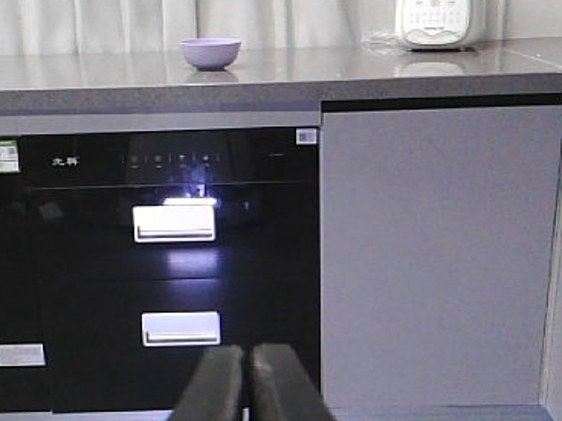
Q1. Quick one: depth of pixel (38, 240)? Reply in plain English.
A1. The depth is 1.51 m.

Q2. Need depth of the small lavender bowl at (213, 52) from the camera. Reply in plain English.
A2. Its depth is about 1.55 m.

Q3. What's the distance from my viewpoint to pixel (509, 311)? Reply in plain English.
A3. Its depth is about 1.58 m.

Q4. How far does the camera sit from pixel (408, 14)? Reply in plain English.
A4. Depth: 1.76 m.

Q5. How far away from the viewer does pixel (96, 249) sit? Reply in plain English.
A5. 1.52 m.

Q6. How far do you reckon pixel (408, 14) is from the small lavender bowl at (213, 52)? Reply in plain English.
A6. My estimate is 0.50 m.

